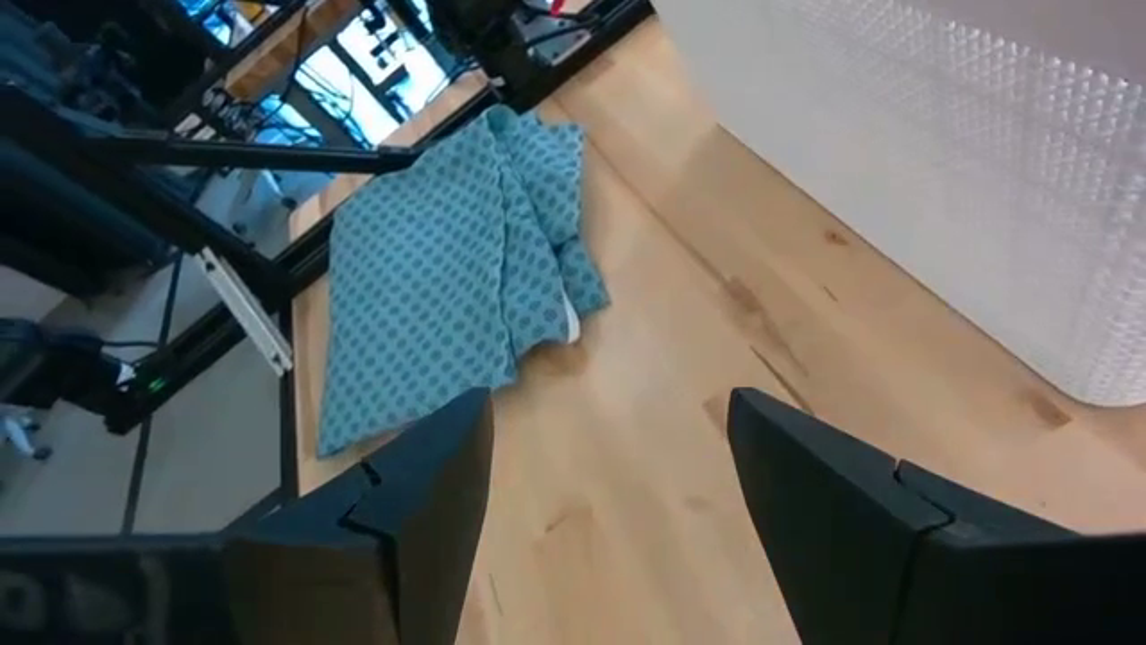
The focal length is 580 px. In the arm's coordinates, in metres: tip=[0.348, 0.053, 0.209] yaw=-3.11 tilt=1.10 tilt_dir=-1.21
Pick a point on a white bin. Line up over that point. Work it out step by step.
White bin: at (944, 113)
Where the gripper would land: (856, 614)
Offset right in the image ~ 0.090 m
Offset up in the image ~ 0.119 m
Image right, in the arm's axes = (cos(yaw), sin(yaw)) = (cos(-3.11), sin(-3.11)) = (-1.000, -0.032)
Image up, in the arm's axes = (-sin(yaw), cos(yaw)) = (0.032, -1.000)
Move = offset right * image right + offset up * image up = 0.090 * (-1.000, -0.032) + 0.119 * (0.032, -1.000) = (-0.086, -0.122) m
New position = tip + move = (0.348, 0.053) + (-0.086, -0.122) = (0.262, -0.069) m
Distance to move = sqrt((-0.086)**2 + (-0.122)**2) = 0.149 m
Already lined up (within 0.02 m)? 0.149 >= 0.02, so no
